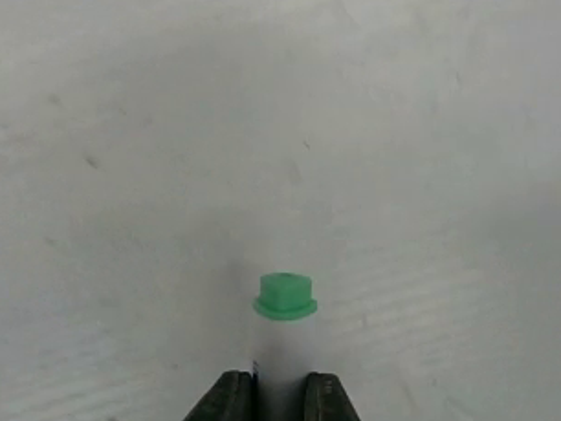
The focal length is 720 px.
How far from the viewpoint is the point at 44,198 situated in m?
0.17

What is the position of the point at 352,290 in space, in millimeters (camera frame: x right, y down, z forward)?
(17, 19, 171)

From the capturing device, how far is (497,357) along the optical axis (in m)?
0.18

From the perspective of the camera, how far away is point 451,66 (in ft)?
0.54

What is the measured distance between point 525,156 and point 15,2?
0.383ft

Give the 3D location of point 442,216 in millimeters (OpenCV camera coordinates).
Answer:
(38, 2, 169)

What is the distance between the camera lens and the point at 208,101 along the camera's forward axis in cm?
16.3

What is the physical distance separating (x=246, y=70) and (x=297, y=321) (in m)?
0.06

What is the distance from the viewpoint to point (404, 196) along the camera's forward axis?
0.17 meters

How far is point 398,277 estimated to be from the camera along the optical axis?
0.17 metres

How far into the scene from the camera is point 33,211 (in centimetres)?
16.5

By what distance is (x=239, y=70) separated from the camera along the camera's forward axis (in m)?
0.16

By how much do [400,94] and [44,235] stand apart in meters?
0.09

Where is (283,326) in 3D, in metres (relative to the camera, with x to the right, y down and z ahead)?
(0.001, 0.023, 0.142)

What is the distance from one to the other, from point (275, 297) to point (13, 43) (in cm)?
7.8

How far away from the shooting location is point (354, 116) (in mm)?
165

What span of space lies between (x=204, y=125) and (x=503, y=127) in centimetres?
6.8
